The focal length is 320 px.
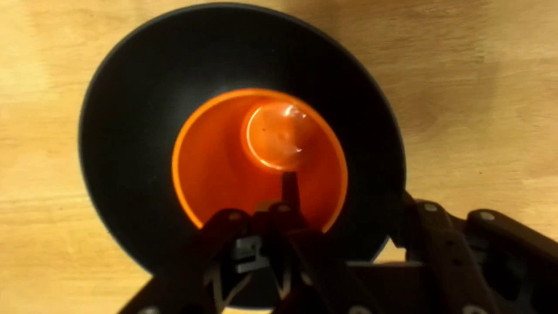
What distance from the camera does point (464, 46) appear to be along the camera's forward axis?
192 mm

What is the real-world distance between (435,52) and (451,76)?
1.8cm

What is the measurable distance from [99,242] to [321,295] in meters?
0.276

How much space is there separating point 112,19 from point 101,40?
17mm

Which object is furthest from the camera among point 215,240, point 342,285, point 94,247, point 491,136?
point 94,247

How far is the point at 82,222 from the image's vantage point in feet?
0.923

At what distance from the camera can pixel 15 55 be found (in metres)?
0.235

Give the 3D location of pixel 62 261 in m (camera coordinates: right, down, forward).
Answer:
(-0.205, 0.097, 0.302)

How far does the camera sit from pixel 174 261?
0.309ft

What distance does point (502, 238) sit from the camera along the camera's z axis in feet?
0.358

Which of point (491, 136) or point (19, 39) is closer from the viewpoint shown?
point (491, 136)

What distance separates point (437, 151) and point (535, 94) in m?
0.064

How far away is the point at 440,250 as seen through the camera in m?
0.093

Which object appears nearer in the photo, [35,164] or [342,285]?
[342,285]

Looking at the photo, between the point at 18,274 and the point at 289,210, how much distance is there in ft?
1.112

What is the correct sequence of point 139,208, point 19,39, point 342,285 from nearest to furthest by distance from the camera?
point 342,285
point 139,208
point 19,39

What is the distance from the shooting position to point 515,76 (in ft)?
0.636

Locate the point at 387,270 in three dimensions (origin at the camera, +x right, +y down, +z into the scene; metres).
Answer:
(0.031, 0.033, 0.094)

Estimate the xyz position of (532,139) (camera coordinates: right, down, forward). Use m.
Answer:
(0.161, -0.012, 0.205)

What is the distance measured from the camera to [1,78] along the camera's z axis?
0.799 ft

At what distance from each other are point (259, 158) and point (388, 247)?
0.123m

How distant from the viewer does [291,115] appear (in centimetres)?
20.1

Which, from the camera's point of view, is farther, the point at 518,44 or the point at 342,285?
the point at 518,44
